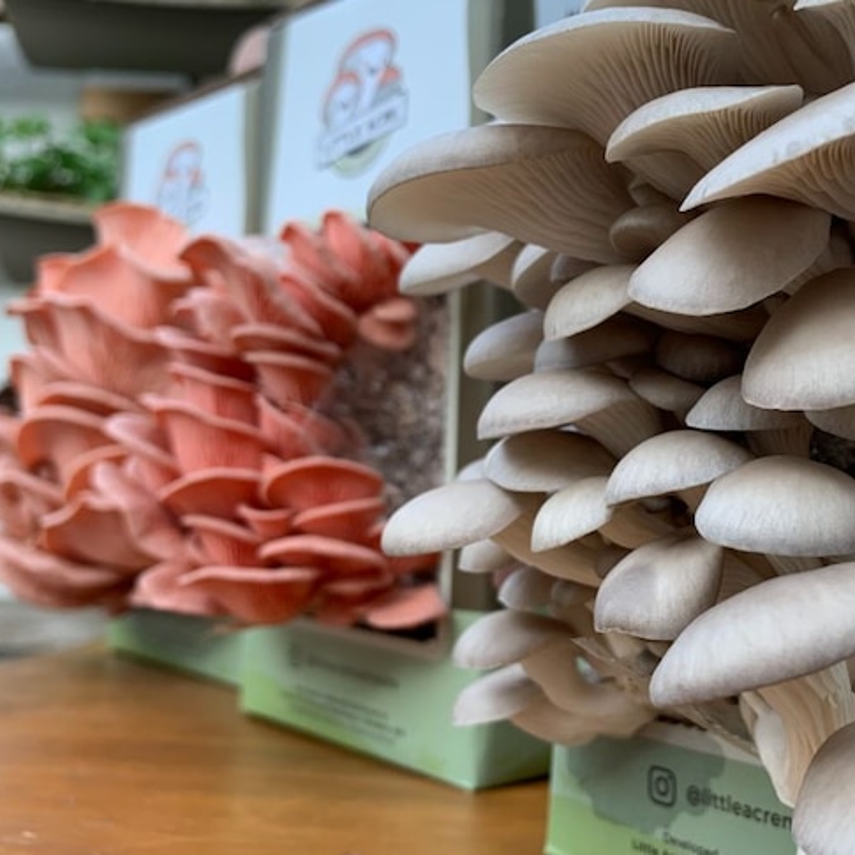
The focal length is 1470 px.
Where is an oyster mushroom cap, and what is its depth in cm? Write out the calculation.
Location: (503, 189)
Endpoints: (372, 189), (626, 193)
Size in pixels = sqrt((626 - 372)^2 + (193 - 189)^2) = 254 px
Physical size: about 6.8 cm
Depth = focal length * physical size / size in pixels = 1470 * 6.8 / 254 = 39.4 cm
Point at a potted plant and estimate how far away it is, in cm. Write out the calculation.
Location: (44, 185)
Endpoints: (4, 267), (80, 122)
Size in pixels = sqrt((80 - 4)^2 + (267 - 122)^2) = 164 px
Physical size: about 10.4 cm
Depth = focal length * physical size / size in pixels = 1470 * 10.4 / 164 = 93.2 cm
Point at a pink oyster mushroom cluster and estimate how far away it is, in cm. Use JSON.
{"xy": [196, 429], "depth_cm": 55.0}
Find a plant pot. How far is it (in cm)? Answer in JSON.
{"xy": [34, 230], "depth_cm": 94.5}
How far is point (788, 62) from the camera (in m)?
0.385
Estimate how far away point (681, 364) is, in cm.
38.6
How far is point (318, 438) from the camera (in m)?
0.551
